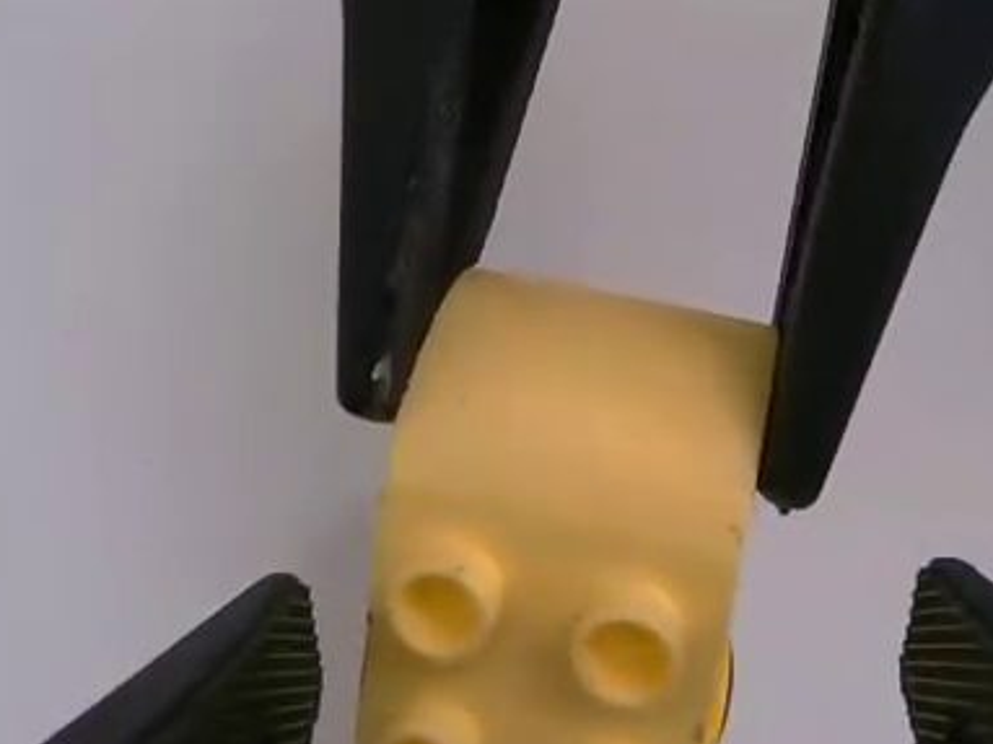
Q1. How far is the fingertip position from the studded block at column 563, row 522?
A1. 0.019 m

